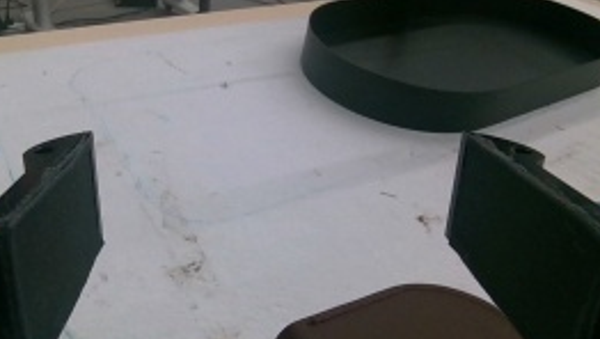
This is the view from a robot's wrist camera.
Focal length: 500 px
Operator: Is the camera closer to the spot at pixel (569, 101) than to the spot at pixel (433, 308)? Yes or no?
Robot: No.
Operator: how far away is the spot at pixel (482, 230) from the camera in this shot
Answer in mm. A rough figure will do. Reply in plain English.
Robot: Its depth is about 103 millimeters.
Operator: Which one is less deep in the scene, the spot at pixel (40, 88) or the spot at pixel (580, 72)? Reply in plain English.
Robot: Pretty sure it's the spot at pixel (40, 88).
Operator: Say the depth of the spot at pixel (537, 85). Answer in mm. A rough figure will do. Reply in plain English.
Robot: Roughly 356 millimeters.
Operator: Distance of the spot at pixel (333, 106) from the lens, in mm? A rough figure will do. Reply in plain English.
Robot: Roughly 334 millimeters.
